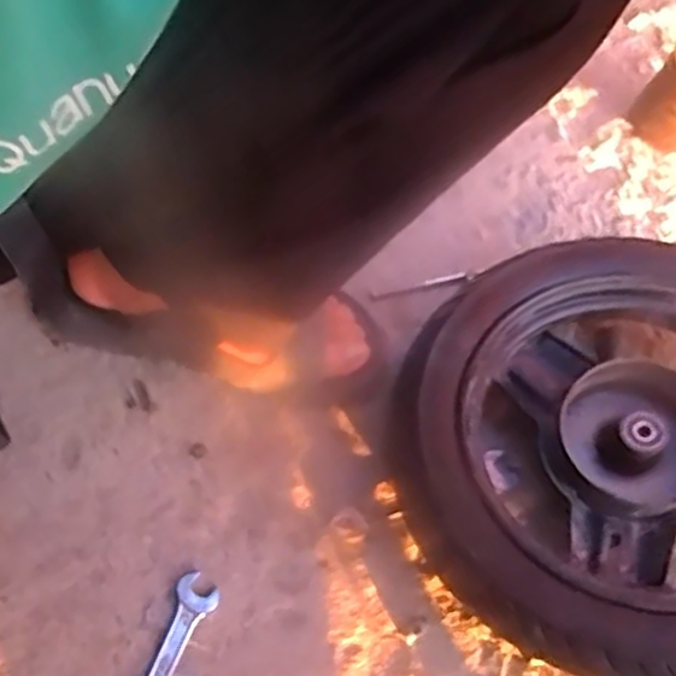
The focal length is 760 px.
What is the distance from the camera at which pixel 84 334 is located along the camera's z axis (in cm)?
63.2

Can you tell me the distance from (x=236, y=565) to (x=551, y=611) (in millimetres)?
226

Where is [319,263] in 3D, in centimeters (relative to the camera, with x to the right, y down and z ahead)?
(-1.3, -4.4, 49.8)

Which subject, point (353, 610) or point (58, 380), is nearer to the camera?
point (353, 610)

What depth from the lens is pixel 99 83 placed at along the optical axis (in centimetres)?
26.6

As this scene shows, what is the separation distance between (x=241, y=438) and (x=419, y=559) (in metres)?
0.174

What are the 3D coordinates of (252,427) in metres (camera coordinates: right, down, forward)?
(-0.072, 0.075, 0.628)

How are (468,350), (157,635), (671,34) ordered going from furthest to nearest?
(671,34), (468,350), (157,635)

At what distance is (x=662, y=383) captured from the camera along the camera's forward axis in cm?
63.8

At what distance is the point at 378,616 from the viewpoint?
0.564 metres

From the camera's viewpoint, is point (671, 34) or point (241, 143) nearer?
point (241, 143)

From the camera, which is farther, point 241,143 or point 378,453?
point 378,453

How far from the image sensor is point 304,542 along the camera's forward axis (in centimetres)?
58.3

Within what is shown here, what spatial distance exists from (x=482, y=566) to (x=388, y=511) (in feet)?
0.350

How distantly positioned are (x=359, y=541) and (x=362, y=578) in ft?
0.098

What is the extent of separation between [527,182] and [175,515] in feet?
1.590

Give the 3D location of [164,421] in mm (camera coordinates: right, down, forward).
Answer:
(-144, 69, 616)

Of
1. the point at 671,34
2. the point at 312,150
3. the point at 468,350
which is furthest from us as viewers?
the point at 671,34

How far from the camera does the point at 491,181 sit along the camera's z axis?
0.811 metres

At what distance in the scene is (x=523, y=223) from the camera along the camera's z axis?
0.793m

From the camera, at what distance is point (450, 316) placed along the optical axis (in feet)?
2.119

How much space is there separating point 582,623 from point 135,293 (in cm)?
39.6

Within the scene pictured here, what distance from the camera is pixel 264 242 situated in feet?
1.670
